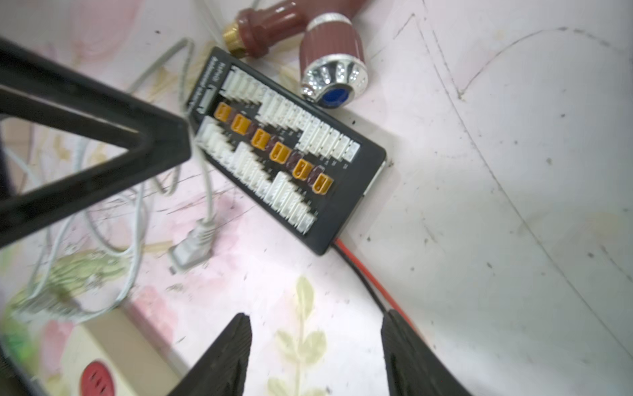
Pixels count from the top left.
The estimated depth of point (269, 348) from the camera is 15.8 centimetres.
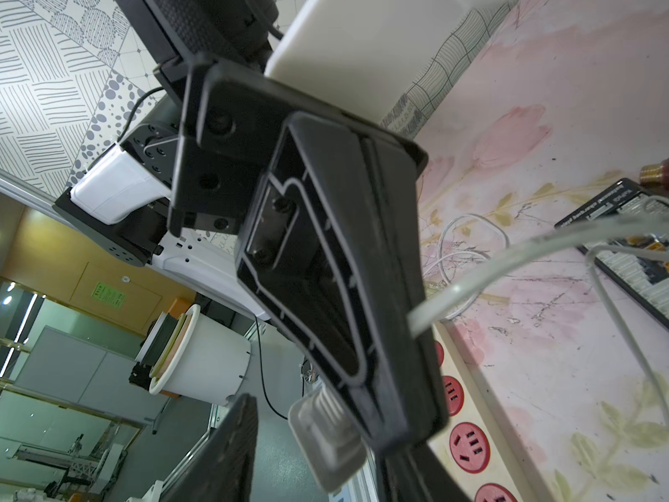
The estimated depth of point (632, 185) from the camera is 28.2 centimetres.
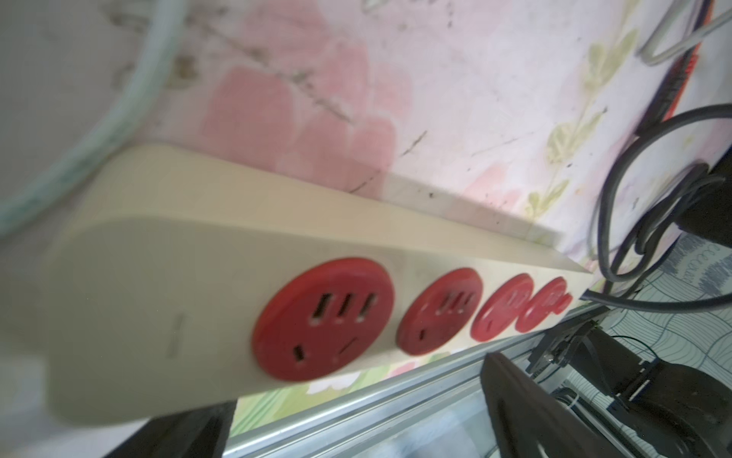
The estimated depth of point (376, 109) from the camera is 7.5 centimetres.
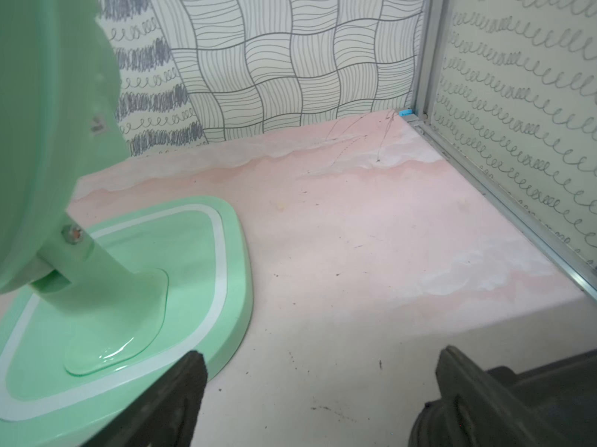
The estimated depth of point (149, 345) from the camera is 18.3 centimetres.
